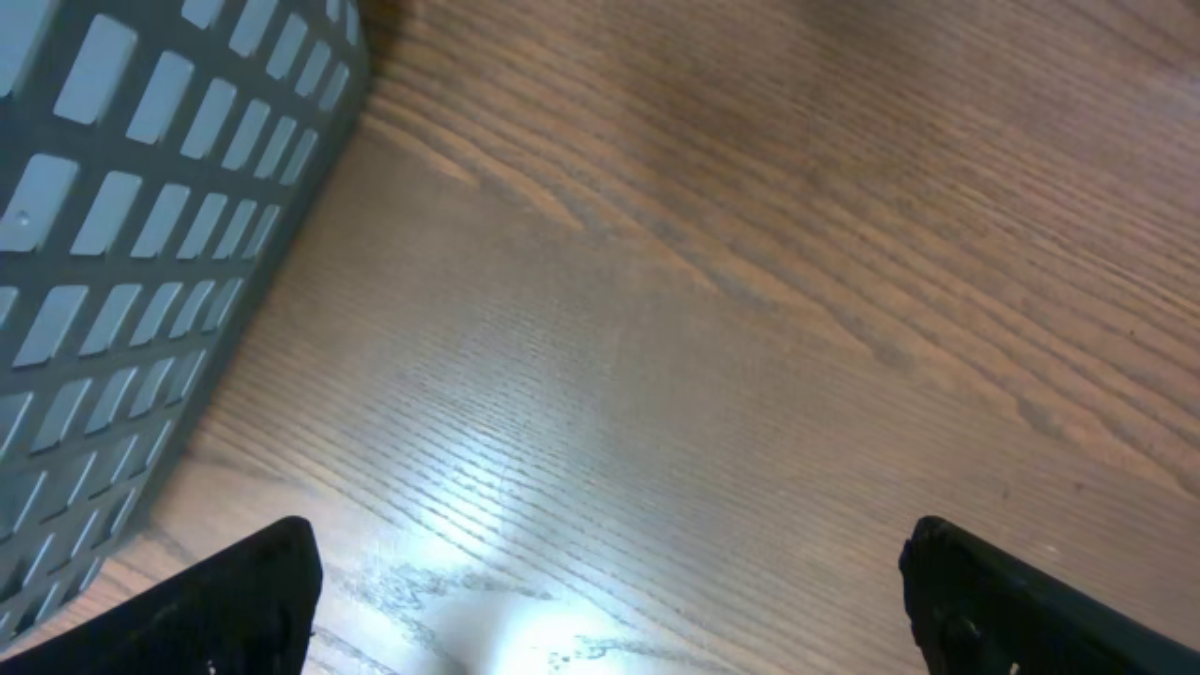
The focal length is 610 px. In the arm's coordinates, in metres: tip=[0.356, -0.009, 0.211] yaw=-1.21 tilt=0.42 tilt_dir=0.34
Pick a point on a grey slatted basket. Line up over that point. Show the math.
Grey slatted basket: pixel (180, 102)
Going straight down, the gripper lands at: (597, 390)
Error right in the image ≈ -0.124 m
Error up in the image ≈ 0.099 m
Image right, in the arm's axes = (cos(yaw), sin(yaw)) = (cos(-1.21), sin(-1.21)) = (0.353, -0.936)
Image up, in the arm's axes = (-sin(yaw), cos(yaw)) = (0.936, 0.353)
Move = error right × image right + error up × image up = -0.124 × (0.353, -0.936) + 0.099 × (0.936, 0.353) = (0.049, 0.151) m
Goal = tip + move = (0.356, -0.009) + (0.049, 0.151) = (0.405, 0.142) m
Length of the move = √(0.049² + 0.151²) = 0.159 m
Lined up before the move (within 0.02 m)? 0.159 ≥ 0.02, so no
